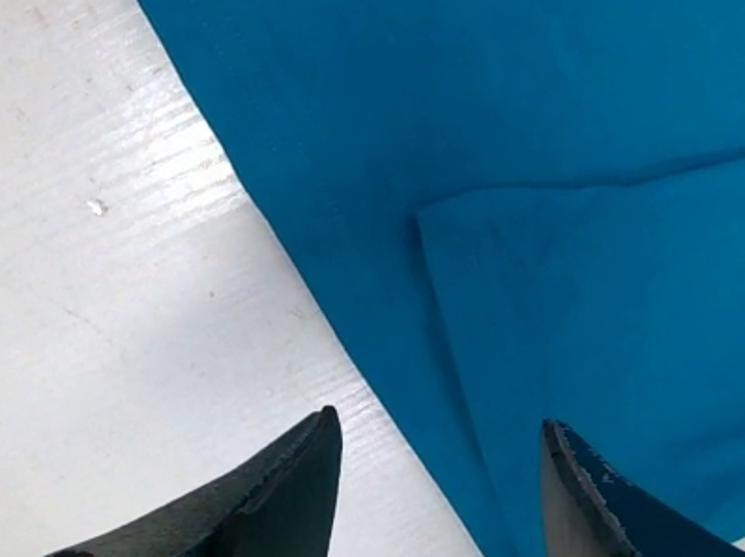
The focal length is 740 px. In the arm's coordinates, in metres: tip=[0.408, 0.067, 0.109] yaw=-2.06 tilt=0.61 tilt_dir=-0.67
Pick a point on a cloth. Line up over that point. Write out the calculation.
Cloth: at (388, 57)
Spot straight below the gripper: (415, 318)
Gap right in the image ≈ -0.008 m
Gap up in the image ≈ 0.081 m
Image right, in the arm's axes = (cos(yaw), sin(yaw)) = (cos(-2.06), sin(-2.06)) = (-0.470, -0.883)
Image up, in the arm's axes = (-sin(yaw), cos(yaw)) = (0.883, -0.470)
Move = gap right * image right + gap up * image up = -0.008 * (-0.470, -0.883) + 0.081 * (0.883, -0.470) = (0.075, -0.031) m
Goal = tip + move = (0.408, 0.067) + (0.075, -0.031) = (0.483, 0.036) m
Distance to move = sqrt(0.075^2 + (-0.031)^2) = 0.081 m
Lined up before moving (within 0.02 m)? 0.081 >= 0.02, so no
